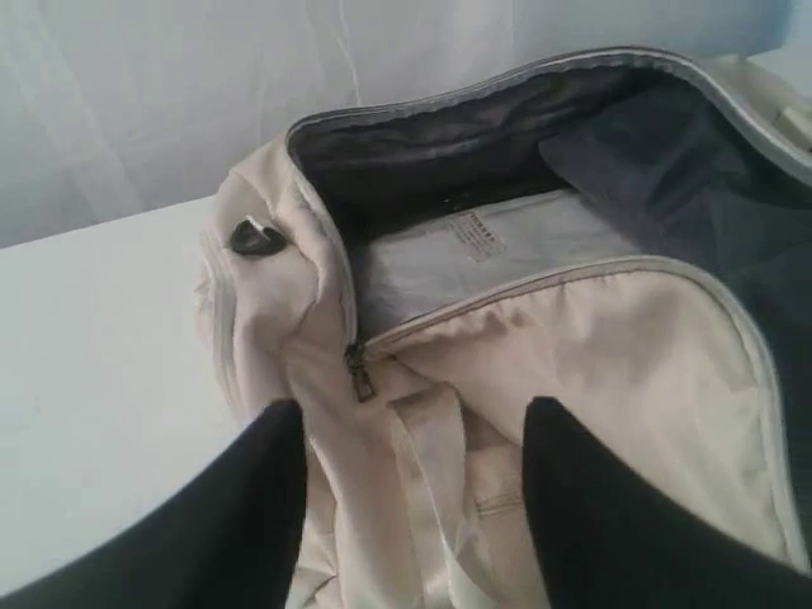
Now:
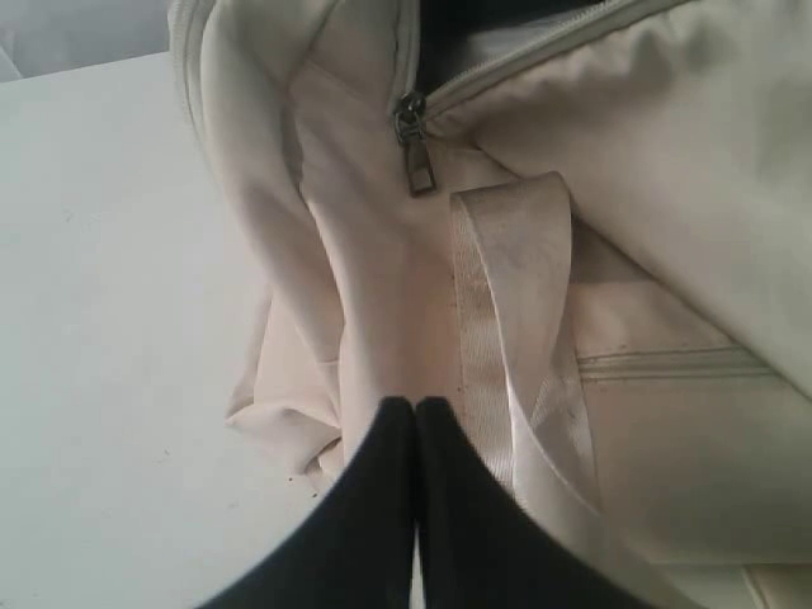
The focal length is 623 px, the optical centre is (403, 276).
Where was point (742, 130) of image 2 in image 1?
[546, 358]
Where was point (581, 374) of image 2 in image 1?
[479, 513]
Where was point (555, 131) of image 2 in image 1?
[444, 354]
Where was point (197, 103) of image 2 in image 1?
[233, 384]
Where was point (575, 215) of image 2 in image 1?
[462, 406]
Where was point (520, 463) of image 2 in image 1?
[453, 583]
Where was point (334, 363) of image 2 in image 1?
[331, 533]
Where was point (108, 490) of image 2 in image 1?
out of view
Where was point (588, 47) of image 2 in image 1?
[458, 317]
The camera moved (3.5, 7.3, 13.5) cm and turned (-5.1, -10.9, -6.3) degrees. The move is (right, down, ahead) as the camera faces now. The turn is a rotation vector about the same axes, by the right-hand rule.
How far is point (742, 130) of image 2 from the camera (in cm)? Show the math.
In image 1: (546, 358)
Lens distortion: small
Corrected for the turn = (546, 358) rotated by (5.1, 10.9, 6.3) degrees = (668, 328)
Shift in y = 328 - 130 = 198 px
Pixels from centre = 328 - 276 = 52 px
Depth = (focal length * move down - pixels from centre * move ahead) / shift = (623 * 7.3 - 52 * 13.5) / 198 = (4547.9 - 702) / 198 = 3845.9 / 198 = 19.4 cm
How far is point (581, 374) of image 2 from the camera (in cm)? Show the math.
In image 1: (479, 513)
Lens distortion: small
Corrected for the turn = (479, 513) rotated by (5.1, 10.9, 6.3) degrees = (575, 472)
Shift in y = 472 - 374 = 98 px
Pixels from centre = 472 - 276 = 196 px
Depth = (focal length * move down - pixels from centre * move ahead) / shift = (623 * 7.3 - 196 * 13.5) / 98 = (4547.9 - 2646) / 98 = 1901.9 / 98 = 19.4 cm
